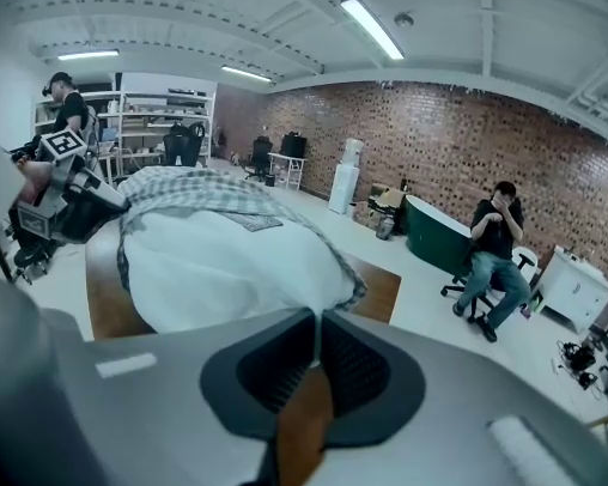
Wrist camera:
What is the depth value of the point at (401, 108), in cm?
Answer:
234.7 centimeters
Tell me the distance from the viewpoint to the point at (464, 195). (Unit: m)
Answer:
2.080 meters
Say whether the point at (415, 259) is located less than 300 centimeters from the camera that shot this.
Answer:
Yes
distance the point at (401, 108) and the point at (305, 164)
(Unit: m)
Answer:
2.579 meters
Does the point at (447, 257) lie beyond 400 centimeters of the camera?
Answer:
No
